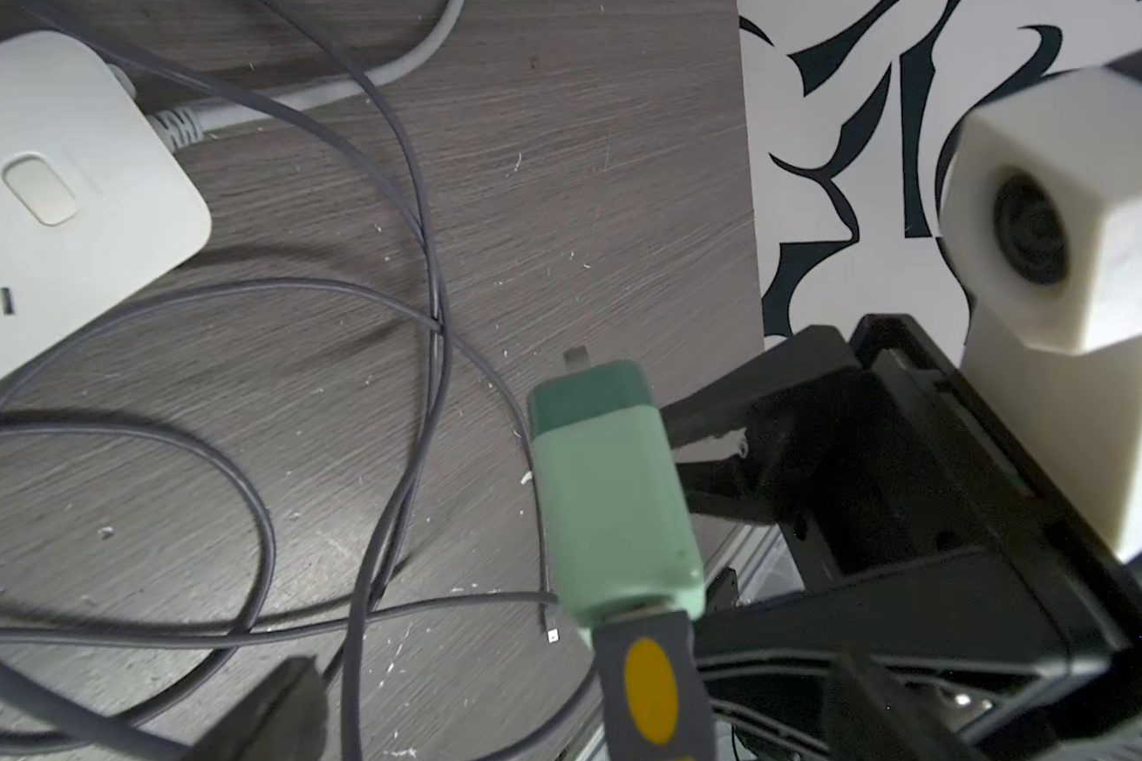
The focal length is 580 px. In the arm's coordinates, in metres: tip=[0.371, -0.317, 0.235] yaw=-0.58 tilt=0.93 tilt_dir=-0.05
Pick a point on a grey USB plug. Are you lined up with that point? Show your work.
Grey USB plug: at (655, 719)
Going straight down, the gripper lands at: (565, 693)
Offset right in the image ≈ 0.006 m
Offset up in the image ≈ -0.001 m
Image right, in the arm's axes = (cos(yaw), sin(yaw)) = (cos(-0.58), sin(-0.58)) = (0.836, -0.548)
Image up, in the arm's axes = (-sin(yaw), cos(yaw)) = (0.548, 0.836)
Move = offset right × image right + offset up × image up = 0.006 × (0.836, -0.548) + (-0.001) × (0.548, 0.836) = (0.004, -0.004) m
New position = tip + move = (0.371, -0.317) + (0.004, -0.004) = (0.375, -0.321) m
Length of the move = √(0.004² + (-0.004)²) = 0.006 m
Lined up (within 0.02 m)? 0.006 < 0.02, so yes
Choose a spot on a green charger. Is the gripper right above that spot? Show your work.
Green charger: at (608, 492)
Going straight down, the gripper lands at: (565, 693)
Offset right in the image ≈ 0.011 m
Offset up in the image ≈ 0.029 m
Image right, in the arm's axes = (cos(yaw), sin(yaw)) = (cos(-0.58), sin(-0.58)) = (0.836, -0.548)
Image up, in the arm's axes = (-sin(yaw), cos(yaw)) = (0.548, 0.836)
Move = offset right × image right + offset up × image up = 0.011 × (0.836, -0.548) + 0.029 × (0.548, 0.836) = (0.025, 0.018) m
New position = tip + move = (0.371, -0.317) + (0.025, 0.018) = (0.396, -0.299) m
Length of the move = √(0.025² + 0.018²) = 0.031 m
Lined up (within 0.02 m)? 0.031 ≥ 0.02, so no
